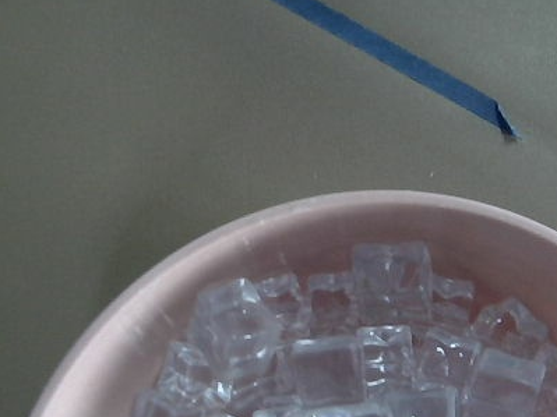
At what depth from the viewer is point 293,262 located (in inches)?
8.33

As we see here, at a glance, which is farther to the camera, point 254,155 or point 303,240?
point 254,155

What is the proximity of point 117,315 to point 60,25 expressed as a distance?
0.535 feet

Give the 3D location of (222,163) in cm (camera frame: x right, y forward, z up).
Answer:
(-2.4, 27.8, 1.9)

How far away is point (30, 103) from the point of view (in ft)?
0.92

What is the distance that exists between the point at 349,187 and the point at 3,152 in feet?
0.48

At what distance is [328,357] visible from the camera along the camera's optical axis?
0.21 meters

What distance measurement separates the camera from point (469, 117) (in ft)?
0.92

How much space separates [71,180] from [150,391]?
10.7 centimetres

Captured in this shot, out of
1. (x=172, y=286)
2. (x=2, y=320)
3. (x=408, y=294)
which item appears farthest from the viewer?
(x=2, y=320)

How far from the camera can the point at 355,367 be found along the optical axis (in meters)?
0.21

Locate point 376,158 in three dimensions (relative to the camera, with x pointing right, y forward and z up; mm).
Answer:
(42, 278, 22)

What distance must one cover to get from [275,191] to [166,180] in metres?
0.05

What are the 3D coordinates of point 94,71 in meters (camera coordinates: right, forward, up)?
(-0.078, 0.283, 0.058)

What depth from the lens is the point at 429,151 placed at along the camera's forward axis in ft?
0.91

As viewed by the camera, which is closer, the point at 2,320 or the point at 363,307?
the point at 363,307

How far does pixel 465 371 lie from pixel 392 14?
160 millimetres

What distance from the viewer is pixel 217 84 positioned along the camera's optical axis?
11.12 inches

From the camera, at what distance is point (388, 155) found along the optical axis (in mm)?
278

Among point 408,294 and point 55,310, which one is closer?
point 408,294

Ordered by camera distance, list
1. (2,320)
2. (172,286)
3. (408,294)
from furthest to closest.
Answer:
(2,320)
(408,294)
(172,286)

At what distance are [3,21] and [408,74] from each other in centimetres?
17.4

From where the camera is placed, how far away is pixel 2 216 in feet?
0.90
